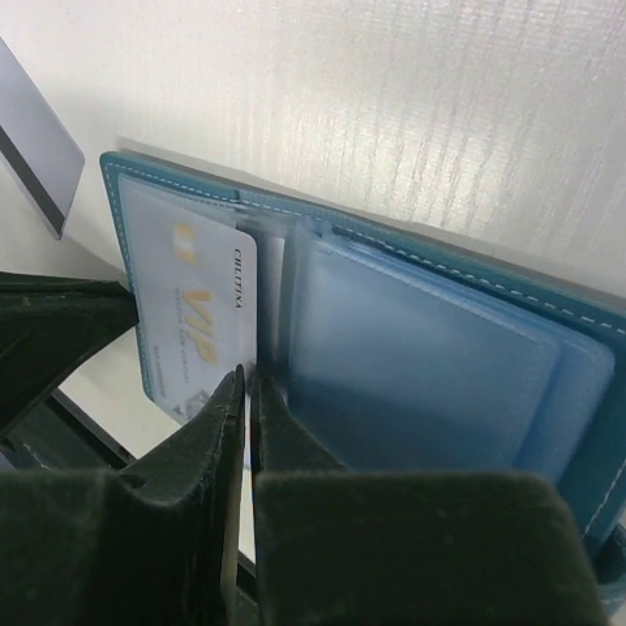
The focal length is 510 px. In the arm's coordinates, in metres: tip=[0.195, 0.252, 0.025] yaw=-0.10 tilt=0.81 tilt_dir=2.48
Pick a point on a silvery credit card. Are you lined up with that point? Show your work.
Silvery credit card: at (192, 264)
Where the gripper would land if lowered straight down: (275, 366)
Offset right in the picture: about -0.023 m
Offset up in the picture: about 0.031 m
Picture right, in the arm's axes = (cos(yaw), sin(yaw)) = (cos(-0.10), sin(-0.10)) = (0.995, -0.100)
Picture up, in the arm's axes = (-sin(yaw), cos(yaw)) = (0.100, 0.995)
Move = offset right * picture right + offset up * picture up = -0.023 * (0.995, -0.100) + 0.031 * (0.100, 0.995) = (-0.020, 0.033) m
New position = tip + move = (0.195, 0.252) + (-0.020, 0.033) = (0.175, 0.285) m
Distance to move = sqrt((-0.020)^2 + 0.033^2) = 0.039 m
Lined up (within 0.02 m)? 0.039 >= 0.02, so no
